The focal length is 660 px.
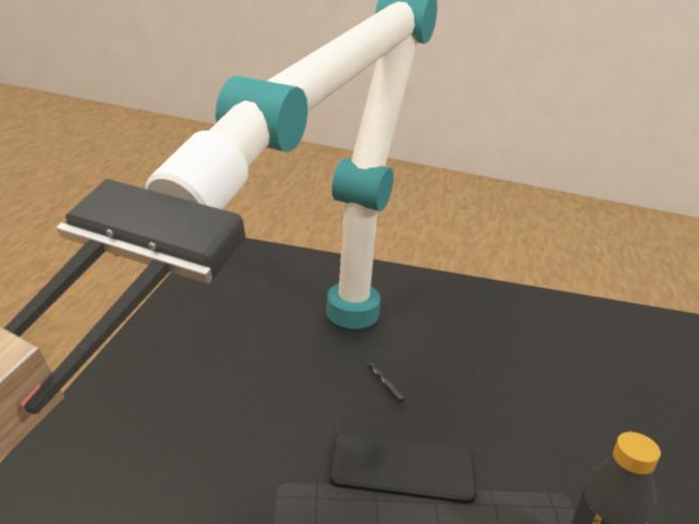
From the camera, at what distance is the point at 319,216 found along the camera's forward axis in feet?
9.741

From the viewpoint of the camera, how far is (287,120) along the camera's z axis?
529mm

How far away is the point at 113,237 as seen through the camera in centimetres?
42.8

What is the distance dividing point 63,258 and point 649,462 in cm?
243.0

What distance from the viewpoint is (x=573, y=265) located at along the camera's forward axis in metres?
2.733

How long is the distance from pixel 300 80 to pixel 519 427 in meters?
0.439

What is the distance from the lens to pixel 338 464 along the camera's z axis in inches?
25.82

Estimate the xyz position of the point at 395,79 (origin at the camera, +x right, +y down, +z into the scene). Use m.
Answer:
(0.053, -0.211, 0.767)

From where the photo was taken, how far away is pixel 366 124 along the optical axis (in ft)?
2.543

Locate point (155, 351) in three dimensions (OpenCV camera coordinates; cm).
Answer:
(-23.8, 11.0, 79.7)

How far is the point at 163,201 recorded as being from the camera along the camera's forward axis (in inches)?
17.50

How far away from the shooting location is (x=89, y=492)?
0.613 meters

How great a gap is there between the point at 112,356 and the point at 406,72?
0.486 meters

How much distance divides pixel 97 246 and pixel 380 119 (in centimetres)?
42.9

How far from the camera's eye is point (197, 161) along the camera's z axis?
0.455 metres

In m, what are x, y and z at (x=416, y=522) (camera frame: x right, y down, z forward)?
(0.062, 0.240, 0.614)

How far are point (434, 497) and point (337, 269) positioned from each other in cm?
42.8

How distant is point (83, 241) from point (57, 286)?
4.7 centimetres
